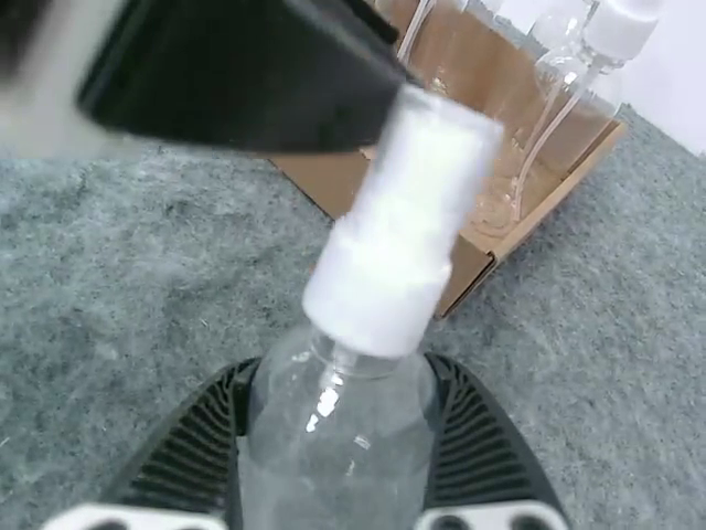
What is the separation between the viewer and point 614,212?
28.5 centimetres

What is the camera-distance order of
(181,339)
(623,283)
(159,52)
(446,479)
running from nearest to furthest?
(159,52)
(446,479)
(181,339)
(623,283)

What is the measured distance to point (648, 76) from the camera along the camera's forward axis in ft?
1.410

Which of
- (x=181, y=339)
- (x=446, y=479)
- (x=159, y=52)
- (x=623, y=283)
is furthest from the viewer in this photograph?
(x=623, y=283)

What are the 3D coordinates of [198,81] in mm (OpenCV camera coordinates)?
(-21, -24, 65)

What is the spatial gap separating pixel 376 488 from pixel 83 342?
126mm

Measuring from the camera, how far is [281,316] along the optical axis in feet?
0.656

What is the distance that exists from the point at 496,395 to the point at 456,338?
0.028 meters

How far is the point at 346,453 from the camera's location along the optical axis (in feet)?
0.346

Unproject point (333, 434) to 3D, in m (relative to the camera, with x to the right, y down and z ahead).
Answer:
(-0.006, 0.035, 0.105)

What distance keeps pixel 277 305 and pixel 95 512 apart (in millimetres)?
125

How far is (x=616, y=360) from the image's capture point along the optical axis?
0.757ft

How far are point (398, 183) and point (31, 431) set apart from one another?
0.489ft

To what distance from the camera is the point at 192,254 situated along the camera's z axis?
0.673ft

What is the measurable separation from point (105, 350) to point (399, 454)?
0.123 metres

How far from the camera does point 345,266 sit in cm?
9.0

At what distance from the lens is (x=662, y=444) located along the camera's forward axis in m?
0.215

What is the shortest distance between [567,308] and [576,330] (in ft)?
0.037

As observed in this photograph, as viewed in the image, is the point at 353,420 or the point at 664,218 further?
the point at 664,218

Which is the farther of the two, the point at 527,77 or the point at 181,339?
the point at 527,77

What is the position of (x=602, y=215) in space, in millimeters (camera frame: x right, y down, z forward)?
(135, -28, 281)

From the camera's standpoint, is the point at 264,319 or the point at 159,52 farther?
the point at 264,319

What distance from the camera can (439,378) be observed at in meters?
0.119
